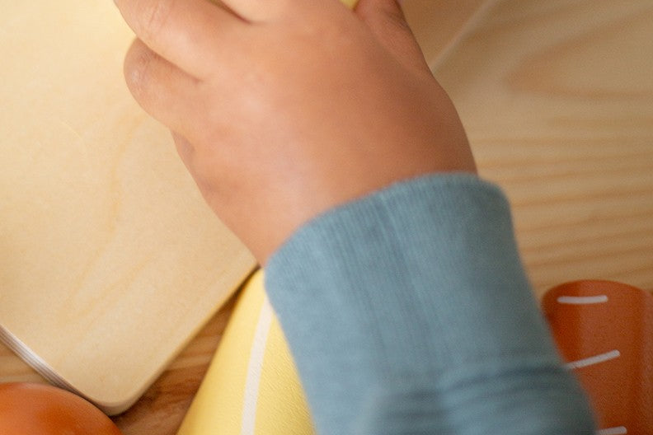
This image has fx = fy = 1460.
Prompt: Is the breadth of the ribbed cuff located at x=405, y=296 smaller than 7 cm? True or false?
Response: true

Prompt: dist the ribbed cuff located at x=405, y=296 to the brown wooden toy food located at x=615, y=368? I need it in centimeters. Round it.
Response: I get 8 cm.

Prompt: Work out whether the ribbed cuff located at x=405, y=296 or the brown wooden toy food located at x=615, y=368 is the more distant one.
Response: The brown wooden toy food is further.

